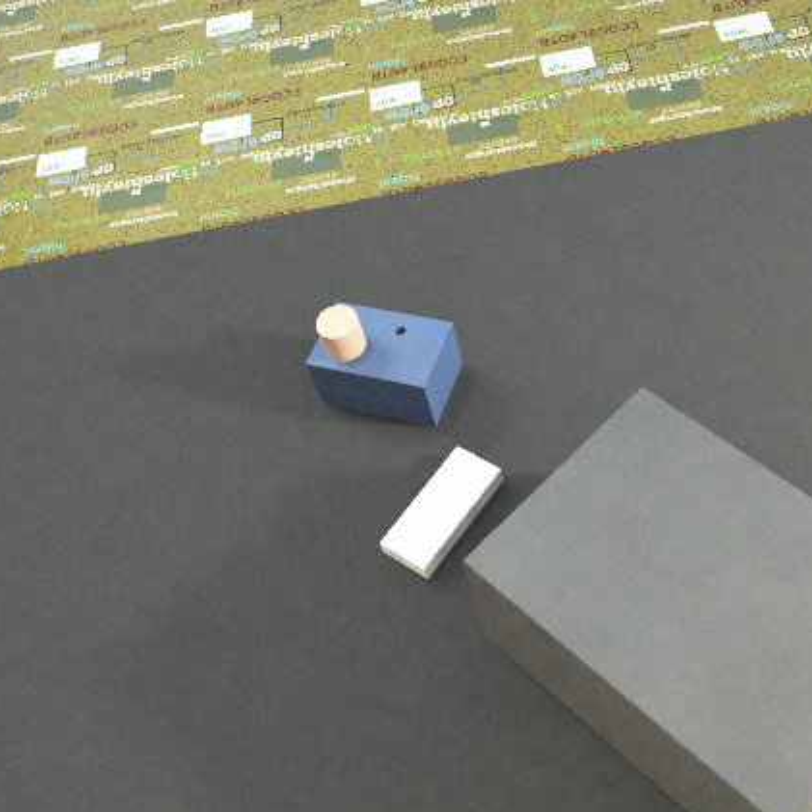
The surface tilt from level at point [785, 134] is 0°.
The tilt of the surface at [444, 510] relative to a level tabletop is 0°.
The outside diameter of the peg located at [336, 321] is 2.3 cm.
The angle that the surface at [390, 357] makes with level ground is 0°.
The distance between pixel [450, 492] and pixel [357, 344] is 9.9 cm.
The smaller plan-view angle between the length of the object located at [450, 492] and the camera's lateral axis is 52°.
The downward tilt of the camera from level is 53°.
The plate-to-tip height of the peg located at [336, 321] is 2.1 cm.
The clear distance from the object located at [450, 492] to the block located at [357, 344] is 2.6 cm.
